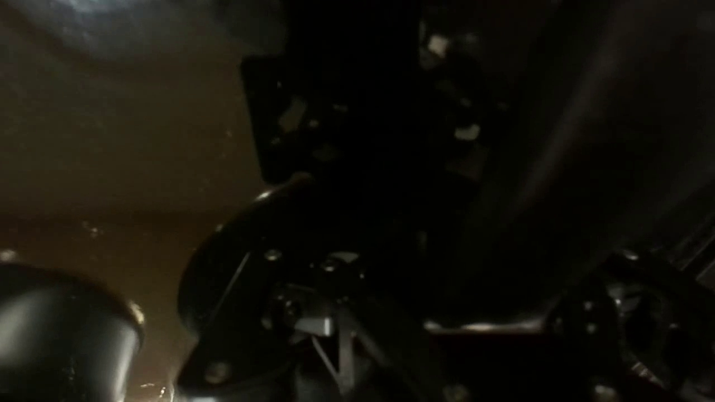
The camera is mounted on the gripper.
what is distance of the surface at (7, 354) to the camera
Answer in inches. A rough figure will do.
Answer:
about 7 inches
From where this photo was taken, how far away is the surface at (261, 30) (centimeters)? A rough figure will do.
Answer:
about 11 centimeters
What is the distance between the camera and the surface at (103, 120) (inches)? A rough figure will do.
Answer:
about 5 inches
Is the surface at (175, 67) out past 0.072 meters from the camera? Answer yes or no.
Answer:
yes
